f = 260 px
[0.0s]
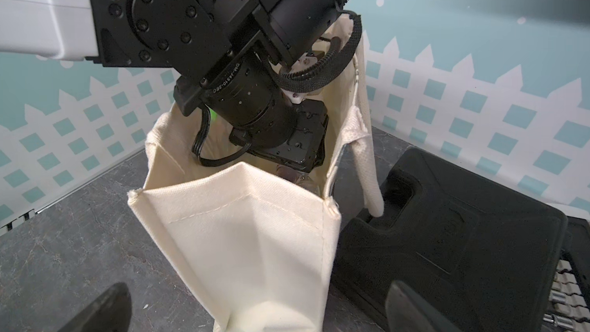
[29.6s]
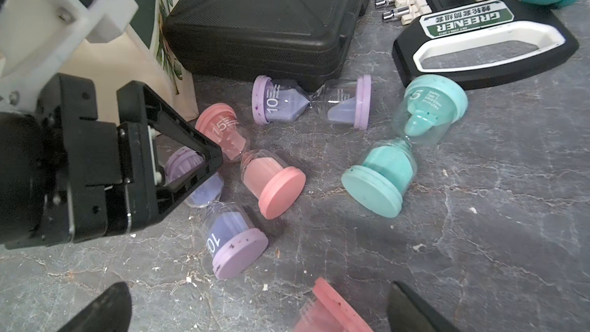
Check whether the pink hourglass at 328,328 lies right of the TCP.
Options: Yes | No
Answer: Yes
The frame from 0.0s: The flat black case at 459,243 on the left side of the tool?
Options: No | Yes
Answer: No
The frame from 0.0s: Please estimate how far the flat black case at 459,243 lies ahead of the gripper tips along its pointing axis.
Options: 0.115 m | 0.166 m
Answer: 0.166 m
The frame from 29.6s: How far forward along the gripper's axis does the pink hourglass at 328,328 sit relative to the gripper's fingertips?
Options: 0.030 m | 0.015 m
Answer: 0.030 m
